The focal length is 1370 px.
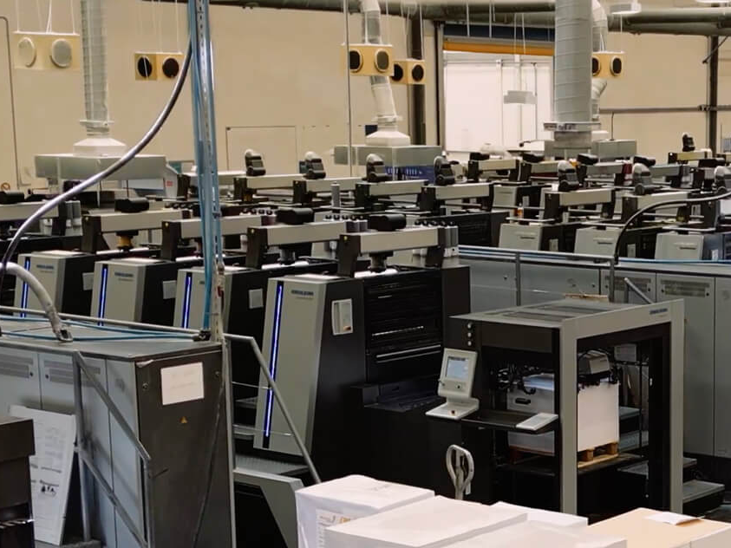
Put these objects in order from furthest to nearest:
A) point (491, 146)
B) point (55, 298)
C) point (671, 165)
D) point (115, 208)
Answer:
1. point (491, 146)
2. point (671, 165)
3. point (115, 208)
4. point (55, 298)

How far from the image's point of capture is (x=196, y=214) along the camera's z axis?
1116 cm

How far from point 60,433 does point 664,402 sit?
123 inches

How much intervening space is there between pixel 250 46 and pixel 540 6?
448 centimetres

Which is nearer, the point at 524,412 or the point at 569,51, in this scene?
the point at 524,412

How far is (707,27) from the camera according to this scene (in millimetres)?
25584

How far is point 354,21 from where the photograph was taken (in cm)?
2122

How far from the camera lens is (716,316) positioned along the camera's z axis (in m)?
7.85

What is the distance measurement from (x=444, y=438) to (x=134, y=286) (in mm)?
2085

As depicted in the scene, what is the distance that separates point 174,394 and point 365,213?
684 centimetres

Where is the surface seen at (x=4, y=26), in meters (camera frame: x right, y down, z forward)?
(-4.84, -3.32, 18.30)

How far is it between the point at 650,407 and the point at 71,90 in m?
13.5

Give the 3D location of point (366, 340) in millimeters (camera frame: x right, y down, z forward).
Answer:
(3, 345, 7139)

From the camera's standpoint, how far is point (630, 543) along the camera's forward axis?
5033 mm

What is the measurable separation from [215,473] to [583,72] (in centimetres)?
501

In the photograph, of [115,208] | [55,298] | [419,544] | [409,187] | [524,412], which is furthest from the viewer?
[409,187]

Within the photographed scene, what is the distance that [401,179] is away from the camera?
541 inches

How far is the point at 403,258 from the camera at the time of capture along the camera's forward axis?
9778mm

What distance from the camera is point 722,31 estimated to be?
26406 mm

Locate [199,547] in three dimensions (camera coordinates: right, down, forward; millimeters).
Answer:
(-669, 1098, 5471)

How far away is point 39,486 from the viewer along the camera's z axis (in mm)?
5558

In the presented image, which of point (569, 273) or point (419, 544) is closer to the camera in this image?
point (419, 544)

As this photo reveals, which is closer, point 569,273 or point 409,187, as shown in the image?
point 569,273
